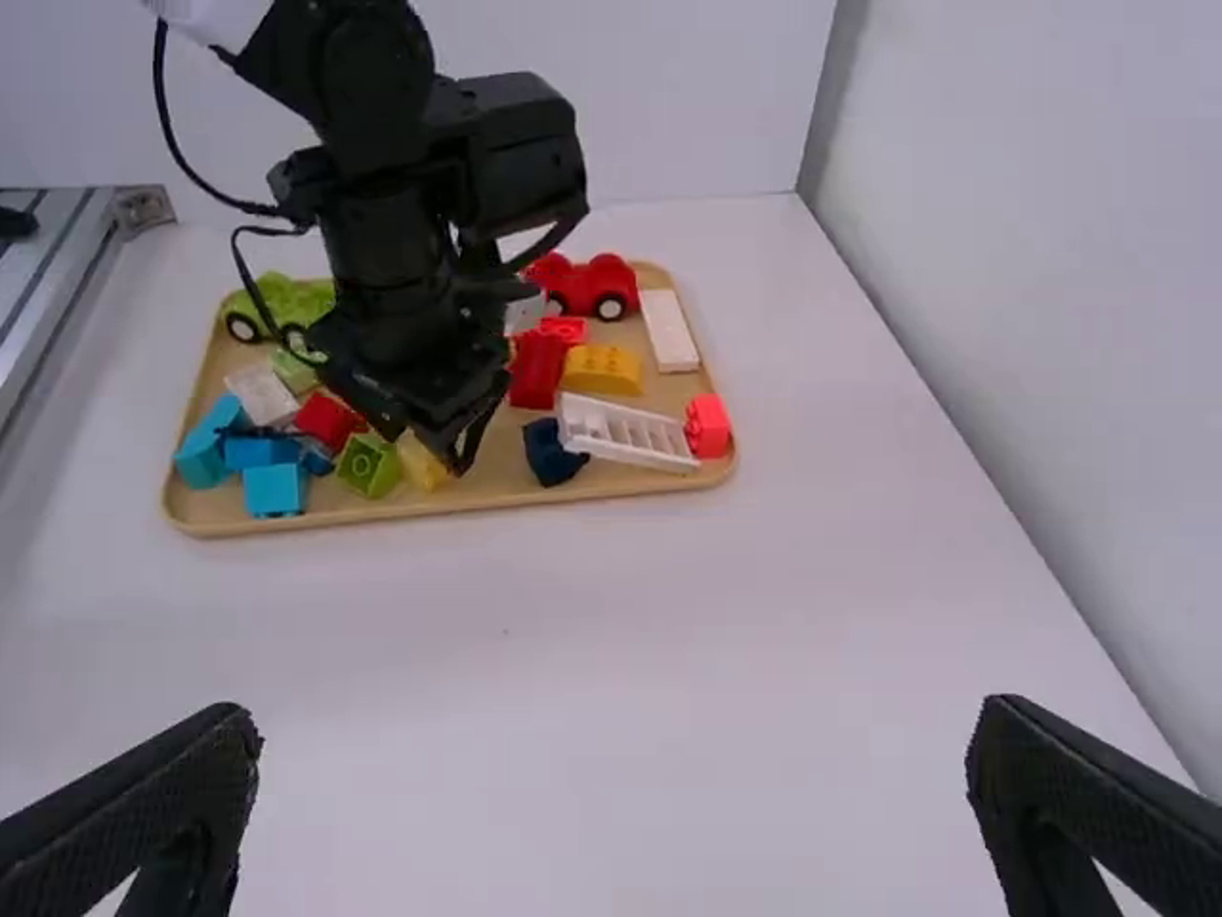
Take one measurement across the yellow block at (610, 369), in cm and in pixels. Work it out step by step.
True size: about 5.6 cm
Edge pixels: (567, 367), (641, 372)
Size in pixels = sqrt((641 - 567)^2 + (372 - 367)^2) = 74 px
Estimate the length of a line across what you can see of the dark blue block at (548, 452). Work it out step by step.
True size: about 4.5 cm
Edge pixels: (524, 426), (571, 476)
Size in pixels = sqrt((571 - 524)^2 + (476 - 426)^2) = 69 px
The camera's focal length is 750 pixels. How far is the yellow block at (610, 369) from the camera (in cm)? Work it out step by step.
Depth = focal length * true size / size in pixels = 750 * 5.6 / 74 = 56.8 cm
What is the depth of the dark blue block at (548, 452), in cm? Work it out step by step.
Depth = focal length * true size / size in pixels = 750 * 4.5 / 69 = 48.9 cm
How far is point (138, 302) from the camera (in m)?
0.628
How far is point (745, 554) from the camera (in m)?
0.477
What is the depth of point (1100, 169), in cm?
44.7
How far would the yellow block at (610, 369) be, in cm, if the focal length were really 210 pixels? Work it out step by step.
Depth = focal length * true size / size in pixels = 210 * 5.6 / 74 = 15.9 cm
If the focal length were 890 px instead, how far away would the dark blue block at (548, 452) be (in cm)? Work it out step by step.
Depth = focal length * true size / size in pixels = 890 * 4.5 / 69 = 58.0 cm
